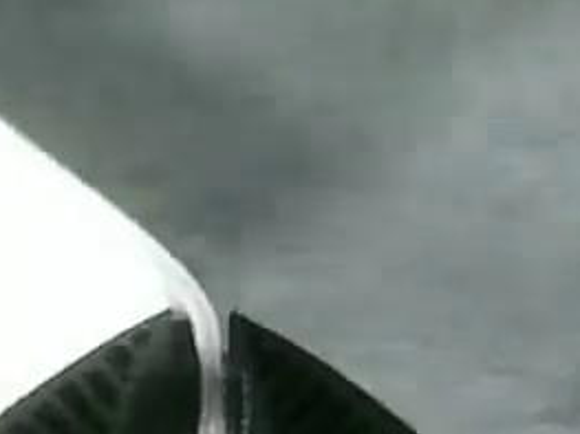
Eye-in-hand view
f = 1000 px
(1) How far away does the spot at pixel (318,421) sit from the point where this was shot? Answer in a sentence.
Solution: The camera is 4.3 in from the spot at pixel (318,421).
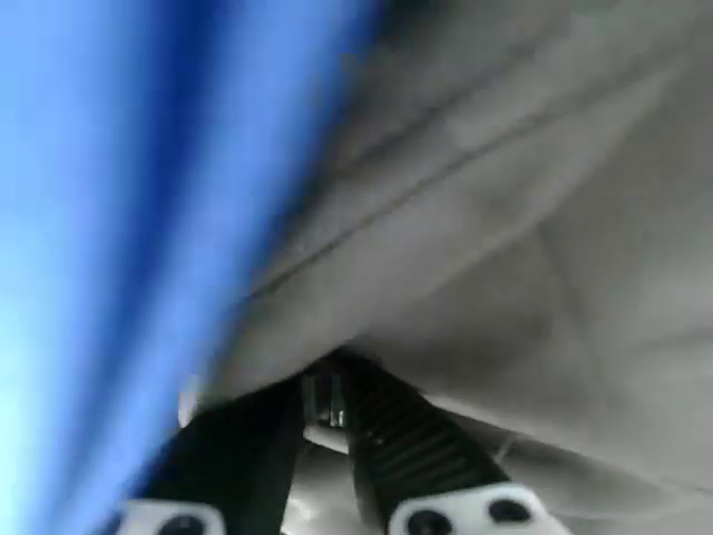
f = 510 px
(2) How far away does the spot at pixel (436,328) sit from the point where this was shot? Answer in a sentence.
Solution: The camera is 4.8 in from the spot at pixel (436,328).
